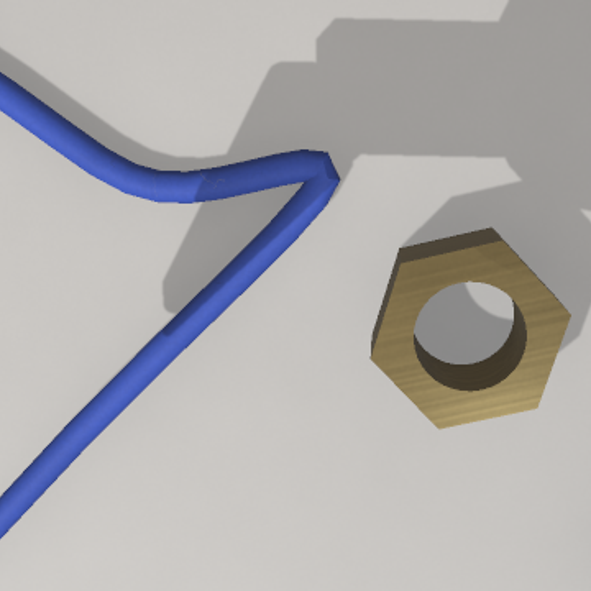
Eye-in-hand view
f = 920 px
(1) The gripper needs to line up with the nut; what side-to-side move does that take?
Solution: Measured left/right from the fingertips, the nut sits 1.5 in right.
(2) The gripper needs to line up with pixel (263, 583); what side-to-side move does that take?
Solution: Measured left/right from the fingertips, pixel (263, 583) sits 0.3 in left.
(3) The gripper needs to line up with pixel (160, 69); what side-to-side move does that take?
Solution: Measured left/right from the fingertips, pixel (160, 69) sits 1.0 in left.
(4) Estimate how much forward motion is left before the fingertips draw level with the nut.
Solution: Moving straight along its axis, the tool tip reaches the level of the nut after 1.6 in.
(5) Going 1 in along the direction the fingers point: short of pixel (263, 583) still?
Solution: yep
